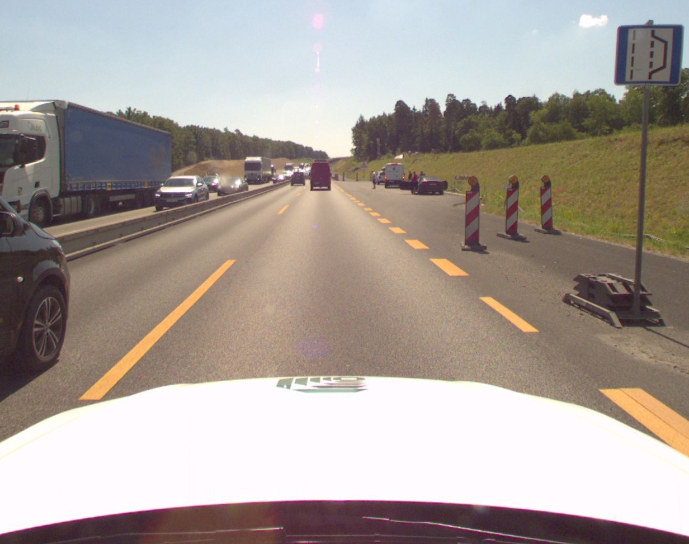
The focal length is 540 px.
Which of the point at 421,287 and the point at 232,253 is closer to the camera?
the point at 421,287

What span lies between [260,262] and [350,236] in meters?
4.09

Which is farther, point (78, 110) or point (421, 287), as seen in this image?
point (78, 110)

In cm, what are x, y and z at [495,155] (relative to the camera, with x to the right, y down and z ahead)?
(1271, -978, 4593)

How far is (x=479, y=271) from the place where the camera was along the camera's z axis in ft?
28.4

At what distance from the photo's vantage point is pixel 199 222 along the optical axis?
17872 mm

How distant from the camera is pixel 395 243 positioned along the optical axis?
12289 millimetres

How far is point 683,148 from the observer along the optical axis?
1983 cm

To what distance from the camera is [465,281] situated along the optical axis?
25.9 feet

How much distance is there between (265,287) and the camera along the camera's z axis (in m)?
7.51

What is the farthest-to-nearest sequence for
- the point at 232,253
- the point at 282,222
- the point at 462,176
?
the point at 462,176, the point at 282,222, the point at 232,253

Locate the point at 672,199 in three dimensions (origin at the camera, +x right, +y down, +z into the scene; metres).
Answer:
(9.81, -2.18, 16.78)

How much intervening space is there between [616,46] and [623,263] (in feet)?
16.7

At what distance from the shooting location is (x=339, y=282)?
7.91 metres

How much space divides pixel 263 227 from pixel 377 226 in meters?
3.32

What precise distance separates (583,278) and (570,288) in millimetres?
826

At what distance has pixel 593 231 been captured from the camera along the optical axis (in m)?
15.6

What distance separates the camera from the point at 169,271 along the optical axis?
8.68 meters

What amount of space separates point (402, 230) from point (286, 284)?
758 centimetres

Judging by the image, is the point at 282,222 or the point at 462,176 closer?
the point at 282,222

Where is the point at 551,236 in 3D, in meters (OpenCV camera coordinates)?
(5.05, -0.90, 13.72)

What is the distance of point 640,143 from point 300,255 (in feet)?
61.7

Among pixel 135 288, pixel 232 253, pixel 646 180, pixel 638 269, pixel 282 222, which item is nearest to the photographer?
pixel 135 288
